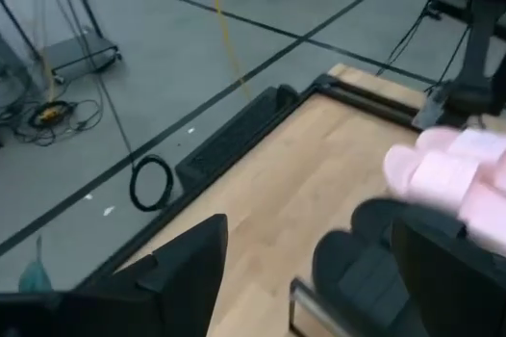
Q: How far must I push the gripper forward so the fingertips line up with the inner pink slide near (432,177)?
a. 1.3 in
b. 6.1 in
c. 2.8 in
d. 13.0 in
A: d
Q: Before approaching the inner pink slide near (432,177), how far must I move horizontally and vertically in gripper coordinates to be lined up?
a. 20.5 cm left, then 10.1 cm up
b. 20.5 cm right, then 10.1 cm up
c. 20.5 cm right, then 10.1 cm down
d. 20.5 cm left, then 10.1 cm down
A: c
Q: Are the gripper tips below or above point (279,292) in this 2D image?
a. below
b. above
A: b
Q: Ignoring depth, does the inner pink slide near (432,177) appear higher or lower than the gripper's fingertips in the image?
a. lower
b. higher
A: b
